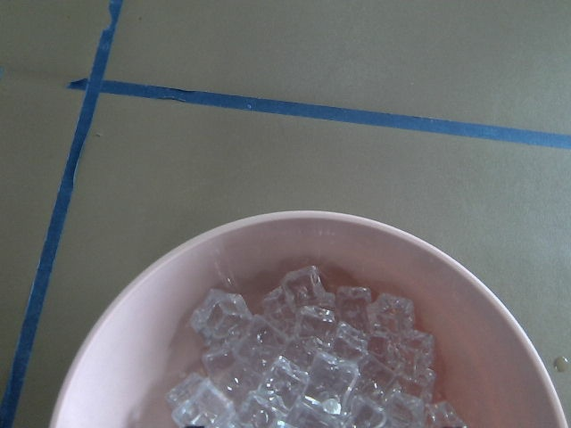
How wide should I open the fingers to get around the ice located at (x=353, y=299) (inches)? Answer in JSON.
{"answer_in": 0.7}
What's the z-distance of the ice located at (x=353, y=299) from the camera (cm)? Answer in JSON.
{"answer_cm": 23.3}
